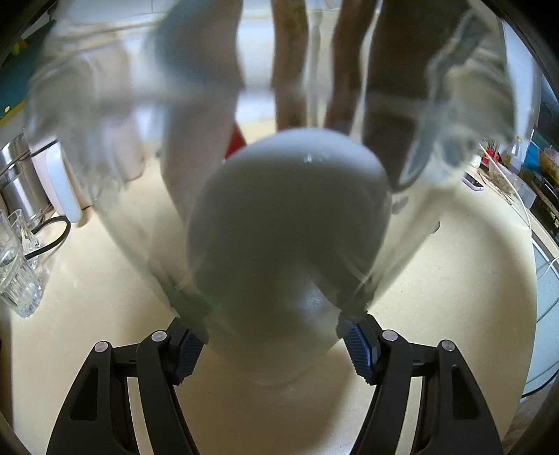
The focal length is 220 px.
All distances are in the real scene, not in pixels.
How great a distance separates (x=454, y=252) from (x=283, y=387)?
248 mm

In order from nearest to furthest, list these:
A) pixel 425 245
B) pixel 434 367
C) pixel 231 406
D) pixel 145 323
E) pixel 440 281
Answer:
1. pixel 434 367
2. pixel 231 406
3. pixel 145 323
4. pixel 440 281
5. pixel 425 245

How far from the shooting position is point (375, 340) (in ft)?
0.24

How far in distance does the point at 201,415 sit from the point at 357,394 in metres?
0.10

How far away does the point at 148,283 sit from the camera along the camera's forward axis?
0.17m

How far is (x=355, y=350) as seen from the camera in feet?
0.27

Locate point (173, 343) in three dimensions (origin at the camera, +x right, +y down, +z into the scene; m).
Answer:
(-0.041, 0.044, 0.073)

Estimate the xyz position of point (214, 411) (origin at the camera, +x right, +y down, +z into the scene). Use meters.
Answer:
(-0.037, 0.110, 0.098)

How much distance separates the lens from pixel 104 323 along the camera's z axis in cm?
13.1

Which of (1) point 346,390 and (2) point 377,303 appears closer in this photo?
(1) point 346,390

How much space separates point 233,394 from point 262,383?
20 millimetres

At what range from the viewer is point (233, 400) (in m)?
0.11

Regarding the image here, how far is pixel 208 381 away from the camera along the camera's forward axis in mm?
114

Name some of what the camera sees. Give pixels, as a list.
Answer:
- glass jar [279,216]

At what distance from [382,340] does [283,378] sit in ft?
0.24

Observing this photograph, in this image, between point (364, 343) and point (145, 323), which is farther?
point (145, 323)

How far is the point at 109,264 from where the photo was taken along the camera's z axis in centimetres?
17.7

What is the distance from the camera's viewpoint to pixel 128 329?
0.13m
